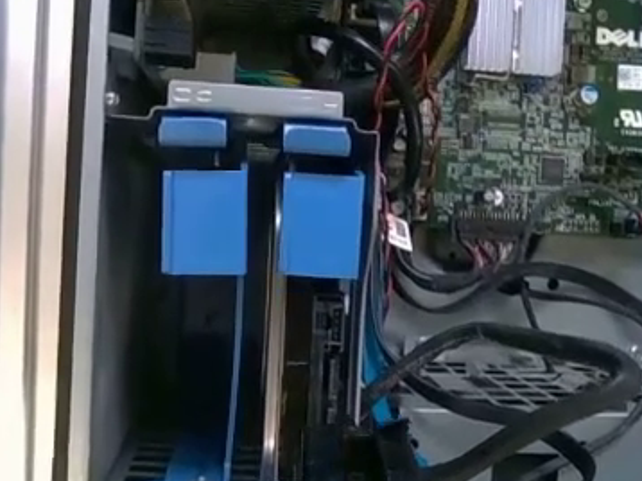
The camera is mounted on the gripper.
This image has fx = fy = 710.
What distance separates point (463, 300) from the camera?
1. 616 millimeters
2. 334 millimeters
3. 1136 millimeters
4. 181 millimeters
2. 334 millimeters
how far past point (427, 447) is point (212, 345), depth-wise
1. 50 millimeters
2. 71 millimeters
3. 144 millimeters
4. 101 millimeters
2. 71 millimeters
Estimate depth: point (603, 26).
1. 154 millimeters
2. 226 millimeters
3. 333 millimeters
3. 333 millimeters
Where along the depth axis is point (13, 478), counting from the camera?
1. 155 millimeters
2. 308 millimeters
2. 308 millimeters
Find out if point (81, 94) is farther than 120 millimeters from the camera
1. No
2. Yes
2. Yes
